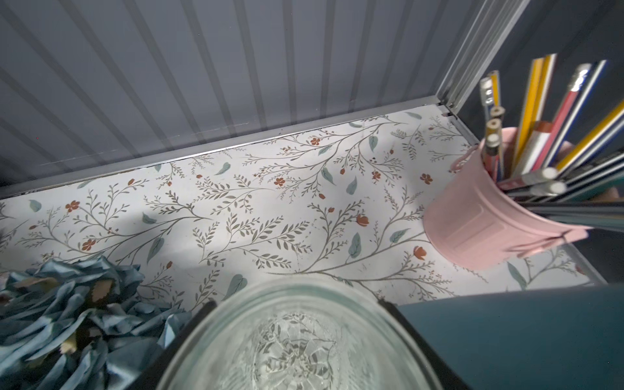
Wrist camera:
pixel (x=478, y=234) depth (from camera): 20.7 centimetres
camera-to-pixel (x=476, y=119) distance: 36.6 centimetres
closer to camera (pixel (x=456, y=193) vs pixel (x=87, y=239)): pixel (x=456, y=193)
pixel (x=252, y=279) z distance from camera: 25.3 centimetres
pixel (x=64, y=274) depth: 17.3 centimetres
pixel (x=539, y=269) camera depth: 24.8 centimetres
